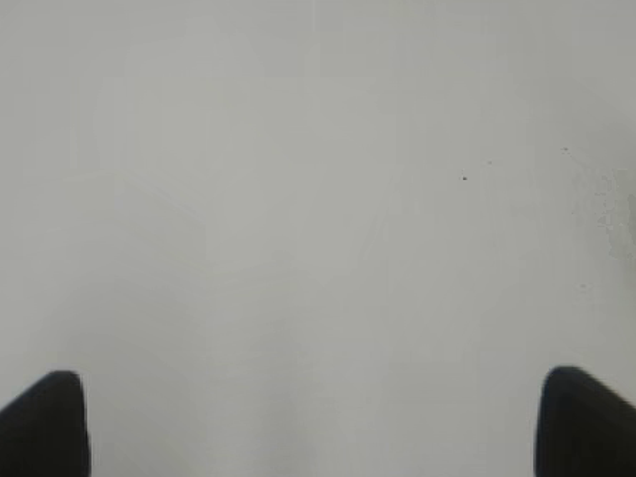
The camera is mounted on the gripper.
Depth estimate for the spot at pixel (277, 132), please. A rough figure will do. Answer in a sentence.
Seen from the camera, the spot at pixel (277, 132) lies at a depth of 53 cm.
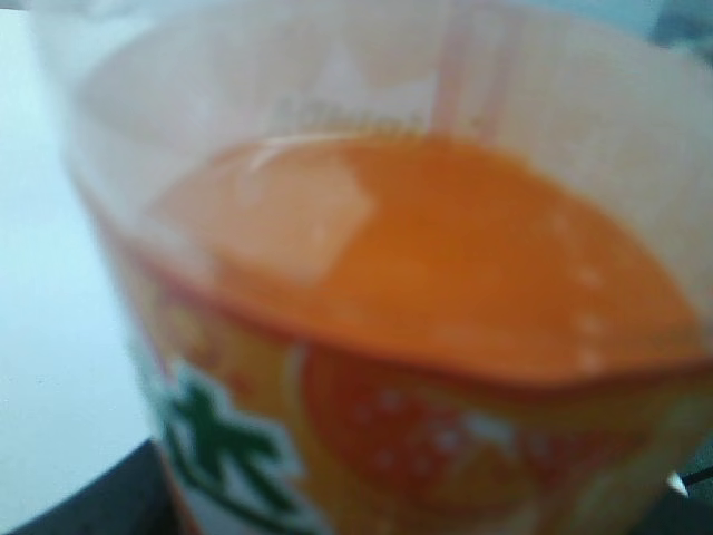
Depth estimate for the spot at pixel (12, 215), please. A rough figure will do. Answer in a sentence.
Seen from the camera, the spot at pixel (12, 215) lies at a depth of 27 cm.
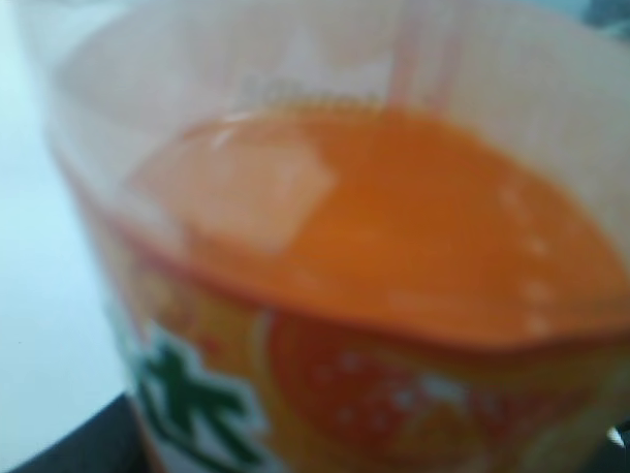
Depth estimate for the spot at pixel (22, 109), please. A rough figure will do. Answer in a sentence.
Seen from the camera, the spot at pixel (22, 109) lies at a depth of 33 cm.
